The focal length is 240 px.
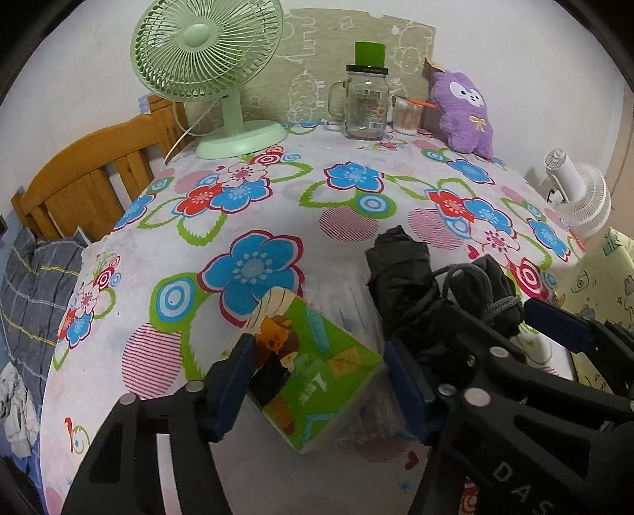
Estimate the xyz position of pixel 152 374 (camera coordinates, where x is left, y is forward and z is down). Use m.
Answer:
(0.111, 0.125, 0.065)

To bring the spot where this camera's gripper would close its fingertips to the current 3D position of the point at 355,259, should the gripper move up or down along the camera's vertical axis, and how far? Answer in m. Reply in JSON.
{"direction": "up", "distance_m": 0.048}

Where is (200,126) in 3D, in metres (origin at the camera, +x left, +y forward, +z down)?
(0.275, 0.437, -0.348)

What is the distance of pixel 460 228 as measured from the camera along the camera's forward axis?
0.712 feet

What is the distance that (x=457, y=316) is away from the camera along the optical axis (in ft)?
0.317

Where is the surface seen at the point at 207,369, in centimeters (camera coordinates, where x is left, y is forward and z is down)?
(6.9, 13.2, 5.7)

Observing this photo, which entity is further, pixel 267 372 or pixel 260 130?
pixel 260 130

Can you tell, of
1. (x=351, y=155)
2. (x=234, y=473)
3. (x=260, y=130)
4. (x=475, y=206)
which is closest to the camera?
(x=234, y=473)

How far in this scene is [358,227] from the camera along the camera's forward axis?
214mm

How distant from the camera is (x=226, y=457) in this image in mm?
98

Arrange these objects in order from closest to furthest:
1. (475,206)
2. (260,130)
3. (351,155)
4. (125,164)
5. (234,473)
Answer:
(234,473)
(475,206)
(351,155)
(260,130)
(125,164)

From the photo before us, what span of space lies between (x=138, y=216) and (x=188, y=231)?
0.364ft

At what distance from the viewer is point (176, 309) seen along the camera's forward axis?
0.158 metres

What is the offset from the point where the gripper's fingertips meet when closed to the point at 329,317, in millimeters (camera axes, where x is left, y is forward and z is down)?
(-7, 25, -9)

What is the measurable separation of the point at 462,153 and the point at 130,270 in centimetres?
56.2

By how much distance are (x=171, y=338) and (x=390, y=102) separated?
1.914 ft

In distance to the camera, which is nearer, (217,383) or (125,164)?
(217,383)

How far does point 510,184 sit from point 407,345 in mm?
408

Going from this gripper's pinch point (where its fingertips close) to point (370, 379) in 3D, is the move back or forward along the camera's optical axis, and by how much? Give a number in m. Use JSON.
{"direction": "back", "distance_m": 0.042}

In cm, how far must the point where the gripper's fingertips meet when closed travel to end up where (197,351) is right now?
8.1

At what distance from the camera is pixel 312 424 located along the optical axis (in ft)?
0.281

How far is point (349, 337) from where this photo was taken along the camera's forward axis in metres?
0.098

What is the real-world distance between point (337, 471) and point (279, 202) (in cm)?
23.5

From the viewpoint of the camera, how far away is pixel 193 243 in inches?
8.06

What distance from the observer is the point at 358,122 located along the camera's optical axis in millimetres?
349

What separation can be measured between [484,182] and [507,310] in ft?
0.952

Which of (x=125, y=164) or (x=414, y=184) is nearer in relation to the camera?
(x=414, y=184)
